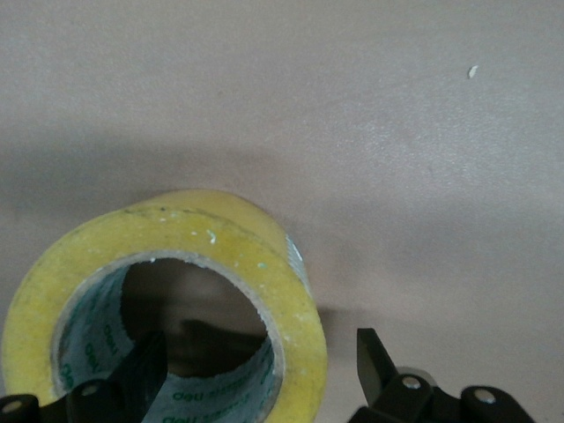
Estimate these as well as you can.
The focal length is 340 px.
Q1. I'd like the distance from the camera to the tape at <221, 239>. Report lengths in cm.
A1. 10.4 cm

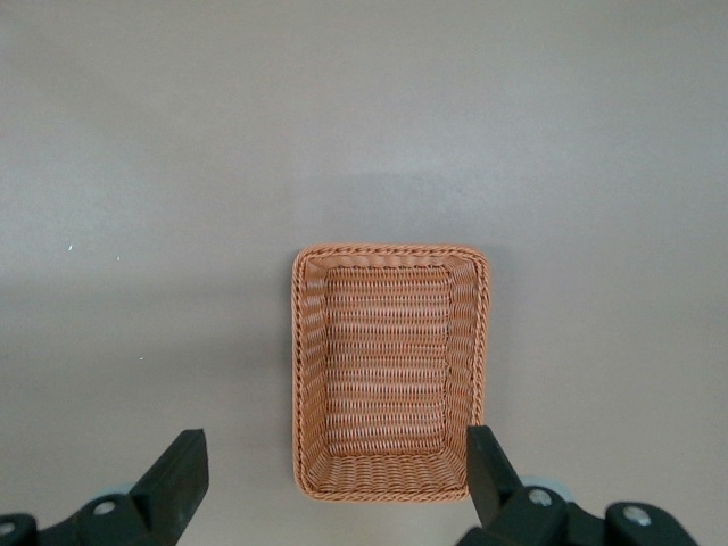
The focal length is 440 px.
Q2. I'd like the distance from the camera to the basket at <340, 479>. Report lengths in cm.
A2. 60.6 cm

